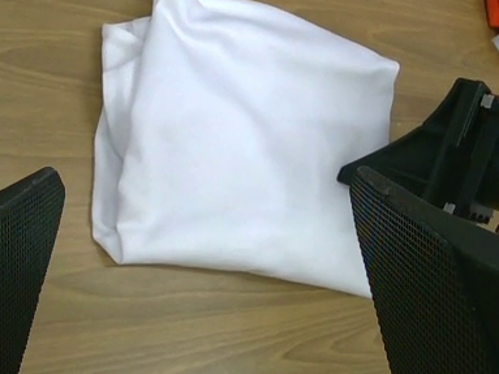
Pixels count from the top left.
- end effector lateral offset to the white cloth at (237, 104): right by 0.6 in
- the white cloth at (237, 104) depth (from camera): 14.9 in
